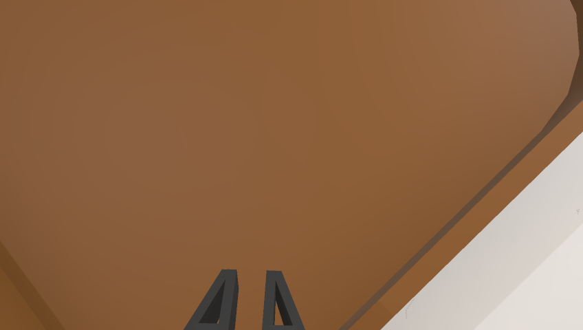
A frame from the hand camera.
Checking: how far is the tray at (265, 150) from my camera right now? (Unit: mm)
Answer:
From the lens, the tray at (265, 150) is about 220 mm away.
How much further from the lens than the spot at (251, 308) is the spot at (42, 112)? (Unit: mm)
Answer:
The distance from the camera to the spot at (42, 112) minus the distance to the spot at (251, 308) comes out to 34 mm.
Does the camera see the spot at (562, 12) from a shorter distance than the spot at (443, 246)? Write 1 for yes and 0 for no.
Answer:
0
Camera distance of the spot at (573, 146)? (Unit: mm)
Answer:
The spot at (573, 146) sits 201 mm from the camera.
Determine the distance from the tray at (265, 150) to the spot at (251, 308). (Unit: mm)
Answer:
A string stretched from the tray at (265, 150) to the spot at (251, 308) would measure 68 mm.
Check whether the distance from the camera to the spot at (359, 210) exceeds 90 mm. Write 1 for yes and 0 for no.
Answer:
1
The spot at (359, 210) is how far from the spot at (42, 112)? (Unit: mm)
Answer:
Between the spot at (42, 112) and the spot at (359, 210), the distance is 162 mm.
